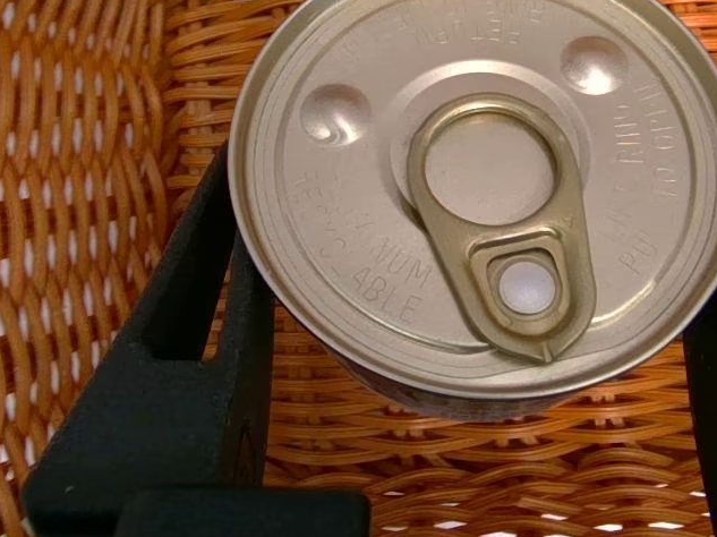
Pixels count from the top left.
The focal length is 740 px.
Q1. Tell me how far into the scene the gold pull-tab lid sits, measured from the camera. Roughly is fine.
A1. 4 inches

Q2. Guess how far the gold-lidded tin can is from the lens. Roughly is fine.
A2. 4 inches

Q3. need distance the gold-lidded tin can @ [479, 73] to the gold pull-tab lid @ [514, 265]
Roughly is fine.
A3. 1 inch

